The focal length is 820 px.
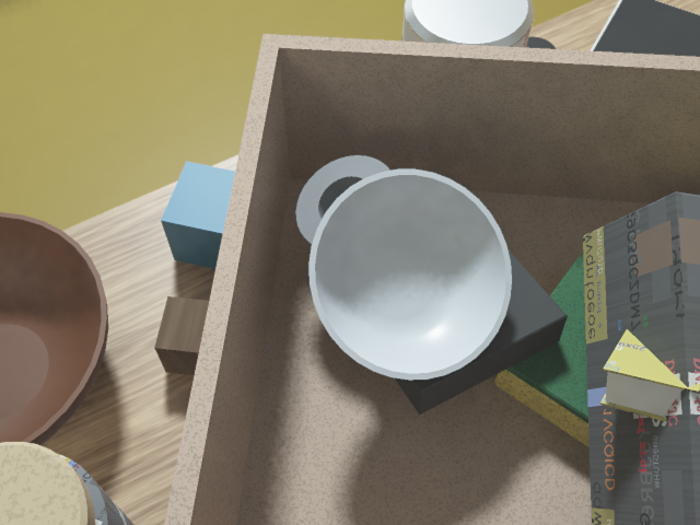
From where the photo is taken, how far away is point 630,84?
0.445m

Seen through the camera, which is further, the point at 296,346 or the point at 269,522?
the point at 296,346

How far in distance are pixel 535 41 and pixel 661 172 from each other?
129 mm

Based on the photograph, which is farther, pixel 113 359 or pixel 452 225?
pixel 113 359

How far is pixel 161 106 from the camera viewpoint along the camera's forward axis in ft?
4.687

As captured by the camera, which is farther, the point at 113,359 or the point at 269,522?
the point at 113,359

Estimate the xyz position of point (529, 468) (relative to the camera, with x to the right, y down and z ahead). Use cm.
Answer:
(9.6, 11.0, 44.2)

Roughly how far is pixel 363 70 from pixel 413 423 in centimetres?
19.7

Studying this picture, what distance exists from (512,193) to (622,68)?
121 mm

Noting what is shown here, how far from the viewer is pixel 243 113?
4.662 ft

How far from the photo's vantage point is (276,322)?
48.6 centimetres

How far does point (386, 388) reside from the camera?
0.465 meters

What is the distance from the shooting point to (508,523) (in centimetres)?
42.7

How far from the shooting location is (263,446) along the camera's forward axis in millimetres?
446

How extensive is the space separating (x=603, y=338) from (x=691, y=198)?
80 millimetres

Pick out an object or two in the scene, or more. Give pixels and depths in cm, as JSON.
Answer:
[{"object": "block", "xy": [181, 334], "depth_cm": 44.8}]

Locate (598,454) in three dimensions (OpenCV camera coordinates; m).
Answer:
(0.119, 0.092, 0.398)

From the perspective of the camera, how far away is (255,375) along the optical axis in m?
0.451
